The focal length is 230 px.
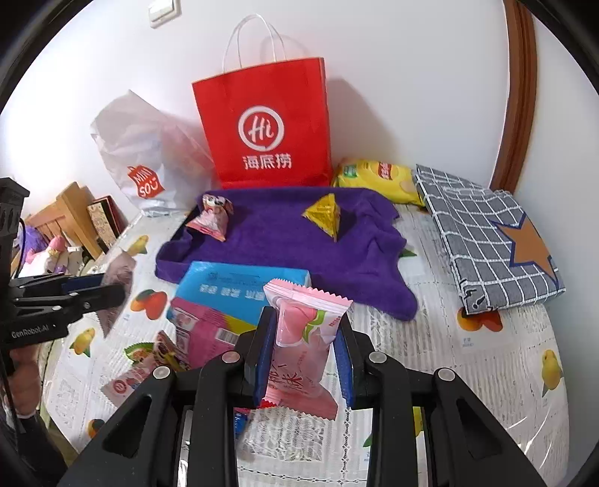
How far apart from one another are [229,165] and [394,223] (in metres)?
0.324

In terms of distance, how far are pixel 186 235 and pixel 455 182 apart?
55.6 centimetres

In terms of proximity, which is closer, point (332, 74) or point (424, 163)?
point (332, 74)

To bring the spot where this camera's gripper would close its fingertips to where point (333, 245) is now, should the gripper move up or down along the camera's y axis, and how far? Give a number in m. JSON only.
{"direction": "up", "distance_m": 0.051}

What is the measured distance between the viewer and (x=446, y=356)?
209 mm

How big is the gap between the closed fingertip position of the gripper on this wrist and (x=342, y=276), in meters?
0.142

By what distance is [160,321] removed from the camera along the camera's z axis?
0.913 ft

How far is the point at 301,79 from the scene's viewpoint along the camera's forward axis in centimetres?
27.4

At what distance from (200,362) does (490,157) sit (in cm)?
69.0

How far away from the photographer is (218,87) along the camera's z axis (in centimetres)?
29.4

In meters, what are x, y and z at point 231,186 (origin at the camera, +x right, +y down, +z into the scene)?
(-0.147, -0.141, 0.444)

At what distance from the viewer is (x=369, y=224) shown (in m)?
0.323

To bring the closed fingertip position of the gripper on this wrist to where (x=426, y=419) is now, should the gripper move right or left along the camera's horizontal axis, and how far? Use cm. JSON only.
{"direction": "right", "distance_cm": 4.1}

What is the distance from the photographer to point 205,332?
0.183 metres

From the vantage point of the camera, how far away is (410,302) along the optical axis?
9.98 inches

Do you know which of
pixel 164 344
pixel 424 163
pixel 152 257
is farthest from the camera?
pixel 424 163

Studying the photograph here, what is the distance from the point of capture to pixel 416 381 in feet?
0.215

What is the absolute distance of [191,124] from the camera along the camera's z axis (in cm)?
44.3

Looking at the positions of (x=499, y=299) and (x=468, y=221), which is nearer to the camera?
(x=499, y=299)

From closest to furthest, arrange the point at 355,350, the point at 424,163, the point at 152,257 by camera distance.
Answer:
the point at 355,350 → the point at 152,257 → the point at 424,163

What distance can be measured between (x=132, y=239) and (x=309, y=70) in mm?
496

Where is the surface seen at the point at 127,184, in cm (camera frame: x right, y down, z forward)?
(-42.3, -17.0, 41.7)

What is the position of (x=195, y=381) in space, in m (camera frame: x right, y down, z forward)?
(-0.038, 0.044, 0.066)

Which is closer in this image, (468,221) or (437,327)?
(437,327)

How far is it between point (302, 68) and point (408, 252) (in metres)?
0.321

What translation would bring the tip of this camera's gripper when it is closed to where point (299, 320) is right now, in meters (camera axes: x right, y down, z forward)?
(-0.003, -0.006, -0.023)

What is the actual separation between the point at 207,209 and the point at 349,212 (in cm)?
24.5
